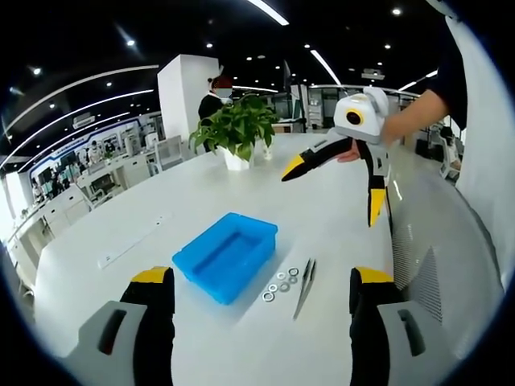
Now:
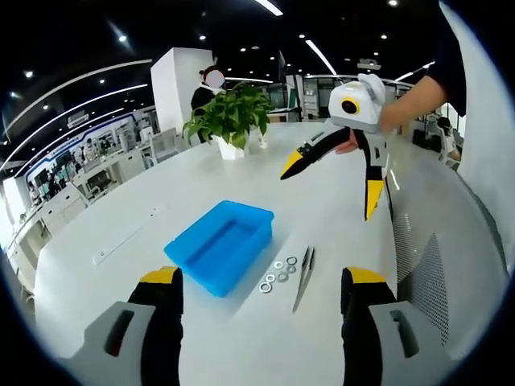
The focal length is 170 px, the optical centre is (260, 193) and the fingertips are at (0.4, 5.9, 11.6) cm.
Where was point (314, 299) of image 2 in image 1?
[315, 307]
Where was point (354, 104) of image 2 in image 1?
[358, 116]
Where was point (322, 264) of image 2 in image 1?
[322, 275]
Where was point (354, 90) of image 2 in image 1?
[359, 102]
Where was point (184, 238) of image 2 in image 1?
[191, 248]
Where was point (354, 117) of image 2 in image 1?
[358, 127]
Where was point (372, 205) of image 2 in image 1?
[376, 212]
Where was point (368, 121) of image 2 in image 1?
[372, 132]
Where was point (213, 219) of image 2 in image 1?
[219, 230]
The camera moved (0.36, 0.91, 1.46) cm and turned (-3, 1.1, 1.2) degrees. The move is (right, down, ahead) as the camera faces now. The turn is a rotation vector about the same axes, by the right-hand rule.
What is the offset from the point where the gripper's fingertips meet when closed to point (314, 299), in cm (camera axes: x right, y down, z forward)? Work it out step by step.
In image 1: (315, 307)
Lens distortion: too large to triangulate
Depth by eye ≈ 19.2 cm
Right of the camera ≈ 7.4 cm
Down from the camera ≈ 14.5 cm
Offset = (right, down, depth) - fingertips = (7.4, 14.5, 19.2) - (0.4, 5.9, 11.6) = (7.0, 8.6, 7.6) cm
Between the fingers? no
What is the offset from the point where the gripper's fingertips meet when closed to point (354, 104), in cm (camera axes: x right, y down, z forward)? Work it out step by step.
In image 1: (358, 116)
Lens distortion: too large to triangulate
Depth by eye ≈ 17.6 cm
Right of the camera ≈ 12.2 cm
Down from the camera ≈ -11.6 cm
Offset = (right, down, depth) - fingertips = (12.2, -11.6, 17.6) - (0.4, 5.9, 11.6) = (11.8, -17.5, 6.0) cm
Between the fingers? no
